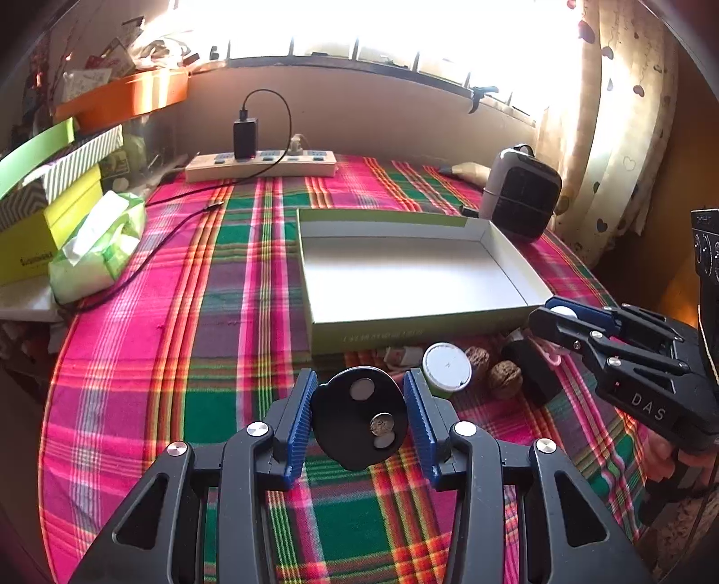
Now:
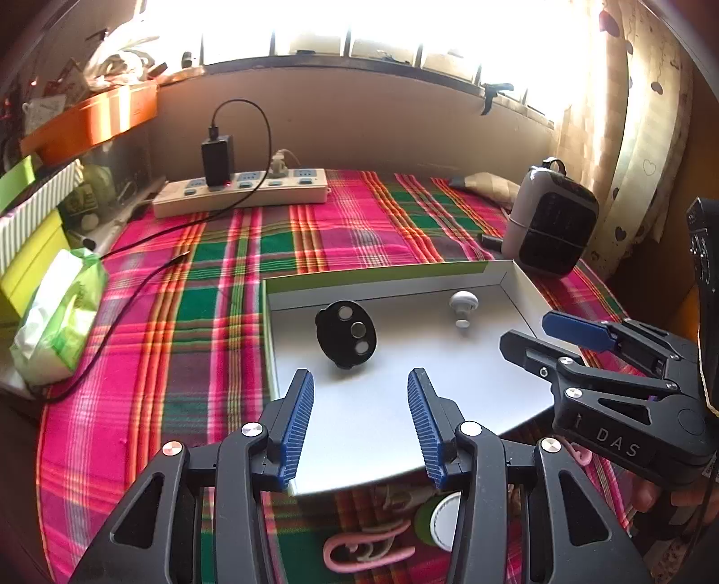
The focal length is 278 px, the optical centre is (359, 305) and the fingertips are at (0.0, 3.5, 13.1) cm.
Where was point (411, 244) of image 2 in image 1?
[403, 207]
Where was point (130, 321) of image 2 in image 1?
[172, 246]
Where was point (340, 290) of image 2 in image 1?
[354, 226]
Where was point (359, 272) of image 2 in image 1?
[368, 212]
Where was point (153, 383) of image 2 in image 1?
[193, 285]
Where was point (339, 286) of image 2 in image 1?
[354, 222]
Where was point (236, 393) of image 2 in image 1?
[267, 287]
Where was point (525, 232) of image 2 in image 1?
[496, 199]
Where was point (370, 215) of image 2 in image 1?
[371, 187]
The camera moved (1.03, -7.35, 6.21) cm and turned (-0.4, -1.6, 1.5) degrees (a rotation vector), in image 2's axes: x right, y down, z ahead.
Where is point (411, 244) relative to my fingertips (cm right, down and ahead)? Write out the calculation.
Match in image 1: (403, 207)
Lens distortion: too large to triangulate
Depth by eye ≈ 30.8 cm
Right of the camera ≈ 5.9 cm
Down from the camera ≈ -7.0 cm
Offset = (right, down, depth) - fingertips = (5.9, -7.0, 30.8) - (0.0, 3.5, 13.1) = (5.9, -10.5, 17.7) cm
Would the fingertips close on that exact spot? no
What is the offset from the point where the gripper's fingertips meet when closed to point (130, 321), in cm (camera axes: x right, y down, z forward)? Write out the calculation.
Match in image 1: (172, 246)
Lens distortion: too large to triangulate
Depth by eye ≈ 18.5 cm
Right of the camera ≈ -20.4 cm
Down from the camera ≈ 1.4 cm
Offset = (right, down, depth) - fingertips = (-20.4, 1.4, 18.5) - (0.0, 3.5, 13.1) = (-20.4, -2.1, 5.4) cm
Would the fingertips close on that exact spot? no
